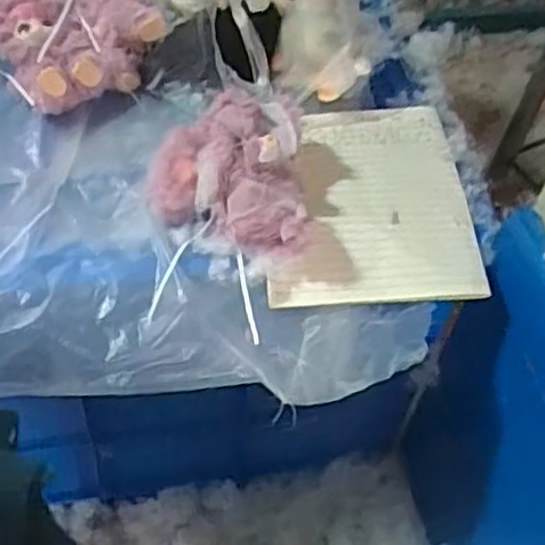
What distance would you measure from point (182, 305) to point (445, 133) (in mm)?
288

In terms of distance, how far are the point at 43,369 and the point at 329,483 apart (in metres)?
0.48

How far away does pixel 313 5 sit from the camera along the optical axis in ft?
2.33

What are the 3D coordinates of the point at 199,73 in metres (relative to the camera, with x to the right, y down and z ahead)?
(-0.067, -0.181, 0.700)

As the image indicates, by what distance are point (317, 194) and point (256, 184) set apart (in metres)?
0.07

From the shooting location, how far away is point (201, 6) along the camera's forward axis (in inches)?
25.62

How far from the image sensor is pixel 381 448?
943 millimetres

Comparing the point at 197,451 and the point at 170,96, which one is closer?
the point at 170,96

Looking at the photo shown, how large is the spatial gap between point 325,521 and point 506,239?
0.46 meters

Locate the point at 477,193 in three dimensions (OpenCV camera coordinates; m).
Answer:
(0.171, -0.066, 0.657)

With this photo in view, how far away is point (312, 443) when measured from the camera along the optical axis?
90.3 centimetres

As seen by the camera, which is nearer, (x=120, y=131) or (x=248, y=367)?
(x=248, y=367)

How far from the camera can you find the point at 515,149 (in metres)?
1.26

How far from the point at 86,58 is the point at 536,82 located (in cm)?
75.0

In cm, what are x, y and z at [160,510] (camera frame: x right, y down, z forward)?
(-13.1, 27.6, 92.0)

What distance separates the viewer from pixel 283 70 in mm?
685

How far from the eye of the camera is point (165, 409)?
0.78 meters

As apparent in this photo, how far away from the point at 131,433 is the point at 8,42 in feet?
1.33

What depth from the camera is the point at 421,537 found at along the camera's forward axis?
2.813ft

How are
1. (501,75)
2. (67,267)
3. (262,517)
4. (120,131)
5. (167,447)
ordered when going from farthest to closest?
(501,75) > (262,517) > (167,447) > (120,131) > (67,267)

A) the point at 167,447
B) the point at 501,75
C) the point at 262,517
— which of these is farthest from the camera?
the point at 501,75

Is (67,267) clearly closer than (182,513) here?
Yes

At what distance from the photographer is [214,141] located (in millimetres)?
594
